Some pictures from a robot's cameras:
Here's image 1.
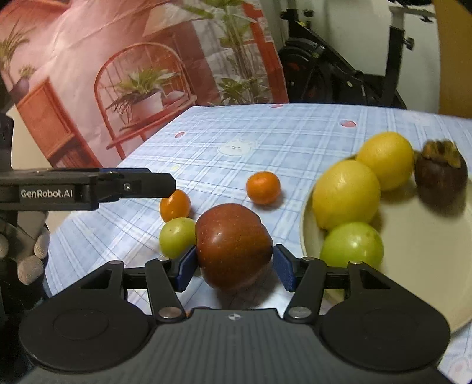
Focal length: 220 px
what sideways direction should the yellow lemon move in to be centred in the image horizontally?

Left

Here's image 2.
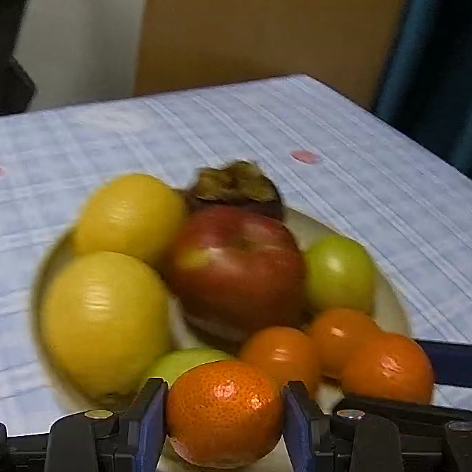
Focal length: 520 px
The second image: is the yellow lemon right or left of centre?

Left

